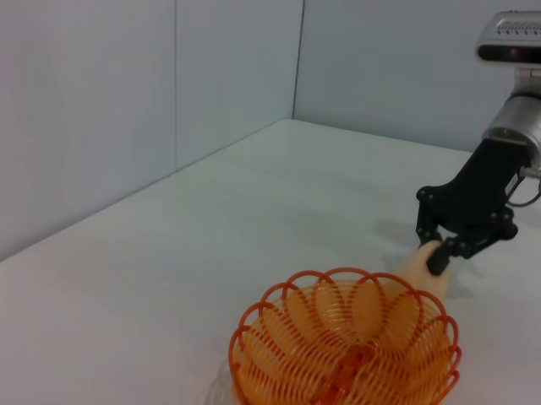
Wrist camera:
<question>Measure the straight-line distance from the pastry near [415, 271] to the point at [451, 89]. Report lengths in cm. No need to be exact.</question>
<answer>51 cm</answer>
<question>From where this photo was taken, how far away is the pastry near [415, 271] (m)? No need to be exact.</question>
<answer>0.44 m</answer>
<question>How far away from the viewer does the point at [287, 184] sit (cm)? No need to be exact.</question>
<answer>68 cm</answer>
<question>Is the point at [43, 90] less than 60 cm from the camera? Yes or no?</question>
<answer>yes</answer>
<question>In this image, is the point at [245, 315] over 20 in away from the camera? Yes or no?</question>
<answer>no</answer>
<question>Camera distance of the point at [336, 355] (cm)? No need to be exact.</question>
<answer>34 cm</answer>
